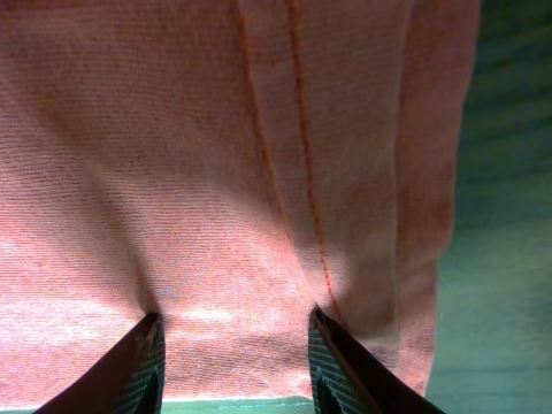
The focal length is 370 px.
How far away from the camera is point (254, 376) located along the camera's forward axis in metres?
0.114

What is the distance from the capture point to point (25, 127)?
0.058 m

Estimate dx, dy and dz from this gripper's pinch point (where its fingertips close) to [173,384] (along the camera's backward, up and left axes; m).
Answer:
(-0.020, -0.022, 0.022)

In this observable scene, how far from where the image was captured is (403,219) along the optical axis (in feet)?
0.243

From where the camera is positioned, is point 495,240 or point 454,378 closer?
point 495,240

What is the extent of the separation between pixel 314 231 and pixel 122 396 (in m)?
0.045

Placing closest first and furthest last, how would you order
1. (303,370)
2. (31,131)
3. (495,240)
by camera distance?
1. (31,131)
2. (495,240)
3. (303,370)

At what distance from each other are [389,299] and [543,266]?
33mm

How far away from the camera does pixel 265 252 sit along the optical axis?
0.262 ft

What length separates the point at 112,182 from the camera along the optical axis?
67mm

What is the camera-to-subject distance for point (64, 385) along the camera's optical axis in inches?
4.34

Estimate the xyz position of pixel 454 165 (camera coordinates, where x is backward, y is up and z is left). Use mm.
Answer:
(-66, 7, -30)

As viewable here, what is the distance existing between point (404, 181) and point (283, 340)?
58mm

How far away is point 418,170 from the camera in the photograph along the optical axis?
0.219 feet

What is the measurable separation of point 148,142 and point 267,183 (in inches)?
0.86

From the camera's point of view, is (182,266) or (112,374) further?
(182,266)

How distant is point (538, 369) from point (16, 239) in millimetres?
150

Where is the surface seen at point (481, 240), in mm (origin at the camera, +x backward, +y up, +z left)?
(-80, -7, -41)

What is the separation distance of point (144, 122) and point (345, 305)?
61mm

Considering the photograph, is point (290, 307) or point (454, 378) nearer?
point (290, 307)

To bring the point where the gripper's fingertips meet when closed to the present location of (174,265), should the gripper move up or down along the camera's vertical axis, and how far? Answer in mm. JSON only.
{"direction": "up", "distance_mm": 21}

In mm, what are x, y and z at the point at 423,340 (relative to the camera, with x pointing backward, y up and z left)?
(-106, -36, -40)

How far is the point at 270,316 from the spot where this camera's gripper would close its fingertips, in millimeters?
11

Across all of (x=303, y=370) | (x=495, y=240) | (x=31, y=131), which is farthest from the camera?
(x=303, y=370)

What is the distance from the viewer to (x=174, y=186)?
0.069 meters

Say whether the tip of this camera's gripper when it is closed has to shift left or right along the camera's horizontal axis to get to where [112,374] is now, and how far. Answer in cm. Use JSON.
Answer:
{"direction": "left", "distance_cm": 1.8}

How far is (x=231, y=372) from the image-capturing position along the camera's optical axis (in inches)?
4.43
